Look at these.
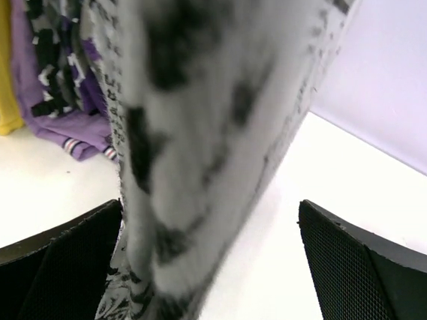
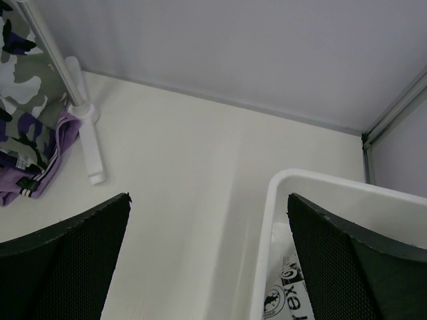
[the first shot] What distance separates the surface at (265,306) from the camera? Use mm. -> 340 mm
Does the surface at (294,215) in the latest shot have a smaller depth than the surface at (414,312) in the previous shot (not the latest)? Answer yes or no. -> no
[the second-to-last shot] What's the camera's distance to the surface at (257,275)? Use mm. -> 362 mm
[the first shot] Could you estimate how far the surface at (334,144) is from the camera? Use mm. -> 557 mm
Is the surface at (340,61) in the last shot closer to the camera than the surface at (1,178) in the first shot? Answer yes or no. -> no
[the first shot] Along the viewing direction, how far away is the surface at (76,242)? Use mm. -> 100 mm
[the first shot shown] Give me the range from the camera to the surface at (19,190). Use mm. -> 362 mm
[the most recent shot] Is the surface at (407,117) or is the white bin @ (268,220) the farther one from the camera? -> the surface at (407,117)
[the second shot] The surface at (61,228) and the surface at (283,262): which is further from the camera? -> the surface at (283,262)
